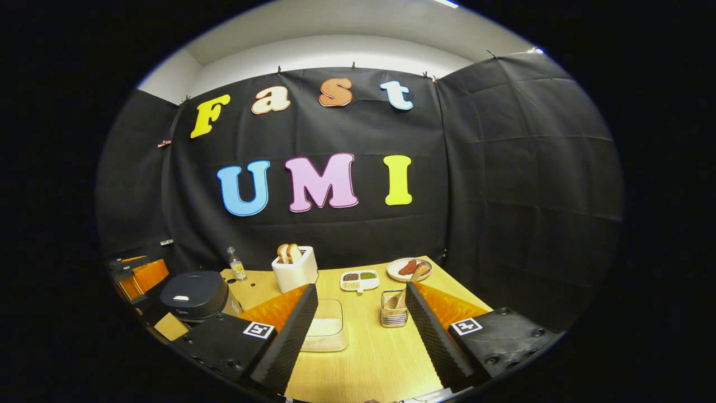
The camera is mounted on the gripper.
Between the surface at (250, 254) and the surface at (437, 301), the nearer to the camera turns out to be the surface at (437, 301).
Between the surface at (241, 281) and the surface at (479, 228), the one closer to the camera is the surface at (241, 281).
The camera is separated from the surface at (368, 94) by 91 cm.
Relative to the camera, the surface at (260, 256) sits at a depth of 85 cm.
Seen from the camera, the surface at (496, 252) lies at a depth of 76 cm.
